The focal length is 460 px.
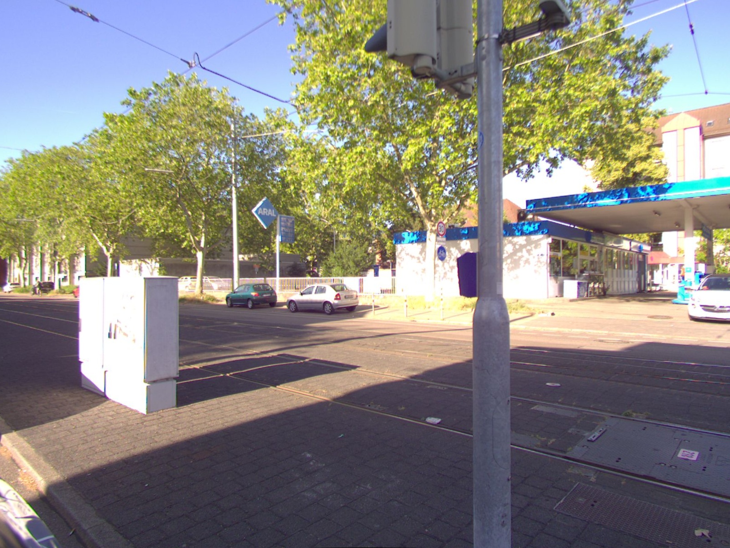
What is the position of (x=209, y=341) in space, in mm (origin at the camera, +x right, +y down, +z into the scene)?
(-3521, 1498, 10370)

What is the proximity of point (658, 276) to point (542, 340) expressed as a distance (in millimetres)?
47913

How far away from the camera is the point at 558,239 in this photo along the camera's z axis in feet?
78.4

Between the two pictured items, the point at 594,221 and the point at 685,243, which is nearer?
the point at 594,221

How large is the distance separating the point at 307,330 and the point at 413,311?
30.8 feet

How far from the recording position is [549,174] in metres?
20.5

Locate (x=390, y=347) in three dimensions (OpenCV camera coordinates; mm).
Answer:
(520, 1437, 9137)

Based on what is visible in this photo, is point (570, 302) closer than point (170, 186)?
Yes

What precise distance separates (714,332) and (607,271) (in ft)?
65.8

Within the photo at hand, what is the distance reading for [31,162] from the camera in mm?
48174

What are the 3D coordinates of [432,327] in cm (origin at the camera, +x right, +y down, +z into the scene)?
(224, 171, 1504)

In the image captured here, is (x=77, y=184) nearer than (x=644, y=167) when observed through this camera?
Yes

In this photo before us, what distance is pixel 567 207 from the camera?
21.8 metres

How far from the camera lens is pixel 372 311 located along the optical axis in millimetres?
22253

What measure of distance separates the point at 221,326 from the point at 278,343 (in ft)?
15.6

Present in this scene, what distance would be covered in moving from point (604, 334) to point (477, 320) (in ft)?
16.1

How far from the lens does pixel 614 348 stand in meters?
9.03

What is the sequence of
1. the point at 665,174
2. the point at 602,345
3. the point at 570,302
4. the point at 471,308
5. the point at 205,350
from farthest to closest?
the point at 665,174
the point at 570,302
the point at 471,308
the point at 602,345
the point at 205,350

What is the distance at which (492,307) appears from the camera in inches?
752

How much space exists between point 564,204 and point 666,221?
9800mm

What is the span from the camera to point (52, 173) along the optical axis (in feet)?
129

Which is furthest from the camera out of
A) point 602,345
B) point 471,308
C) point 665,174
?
point 665,174

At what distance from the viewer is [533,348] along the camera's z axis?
8.89 meters
